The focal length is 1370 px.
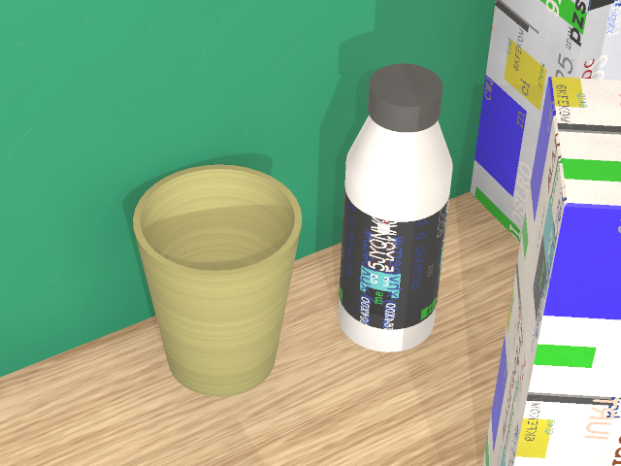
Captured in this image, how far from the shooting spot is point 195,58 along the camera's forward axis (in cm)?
56.2

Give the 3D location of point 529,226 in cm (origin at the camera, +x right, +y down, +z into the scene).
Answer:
(7.6, -0.2, 47.4)

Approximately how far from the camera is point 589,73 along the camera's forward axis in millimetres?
604

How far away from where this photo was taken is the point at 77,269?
59.7cm

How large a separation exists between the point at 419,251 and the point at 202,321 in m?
0.099

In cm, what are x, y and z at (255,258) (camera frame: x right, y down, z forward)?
(-2.5, 1.2, 61.3)

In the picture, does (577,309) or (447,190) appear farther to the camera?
(447,190)

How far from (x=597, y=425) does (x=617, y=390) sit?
0.060 ft

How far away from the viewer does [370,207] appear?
57.5 cm

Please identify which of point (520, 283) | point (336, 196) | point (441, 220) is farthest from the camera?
point (336, 196)

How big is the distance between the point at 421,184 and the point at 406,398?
0.103 m

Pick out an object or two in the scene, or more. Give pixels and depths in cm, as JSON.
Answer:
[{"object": "cup", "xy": [226, 306], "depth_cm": 55.8}]

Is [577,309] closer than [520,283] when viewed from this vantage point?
Yes

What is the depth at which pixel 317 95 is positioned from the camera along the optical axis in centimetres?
61.3

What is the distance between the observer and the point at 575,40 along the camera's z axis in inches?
23.27

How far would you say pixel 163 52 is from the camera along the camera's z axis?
0.551 m

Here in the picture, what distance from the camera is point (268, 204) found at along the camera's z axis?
23.35 inches

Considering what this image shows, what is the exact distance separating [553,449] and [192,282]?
6.33 inches
